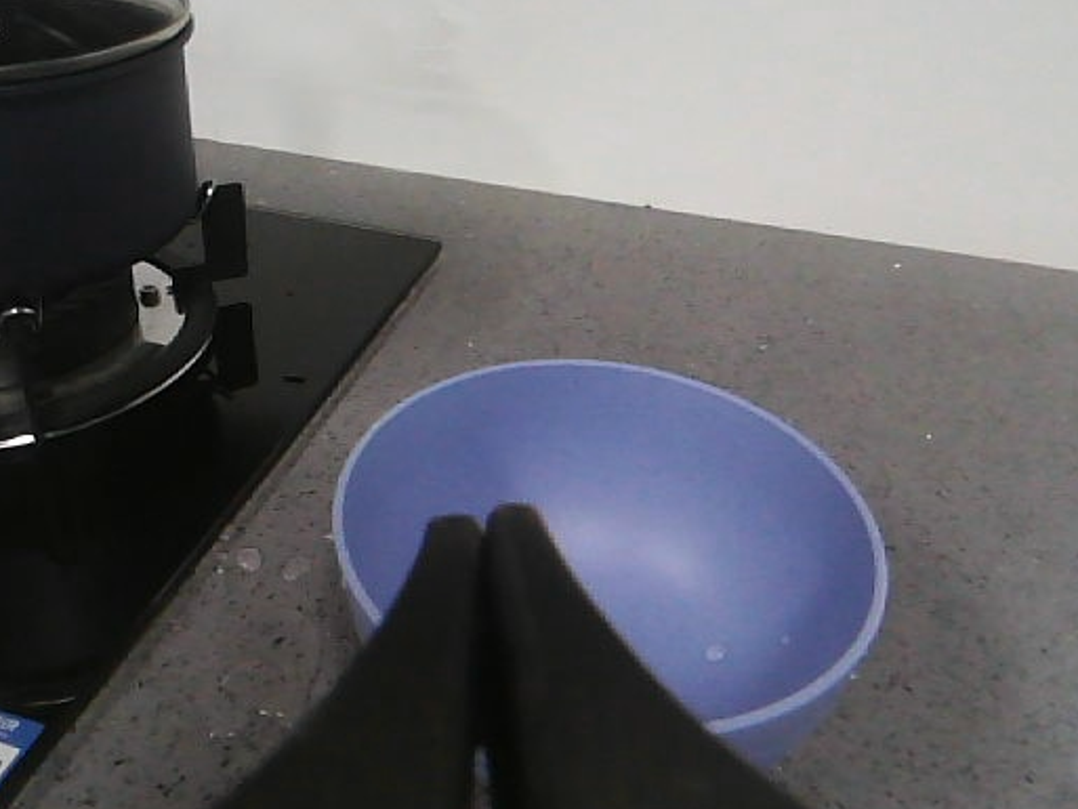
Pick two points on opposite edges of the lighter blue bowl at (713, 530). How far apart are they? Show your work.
Actual size ≈ 14.6 cm
Edges: (355, 451), (879, 623)
Size in pixels = sqrt((879 - 355)^2 + (623 - 451)^2) = 552 px
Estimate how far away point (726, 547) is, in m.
0.33
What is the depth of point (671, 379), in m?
0.34
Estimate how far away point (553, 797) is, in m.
0.06
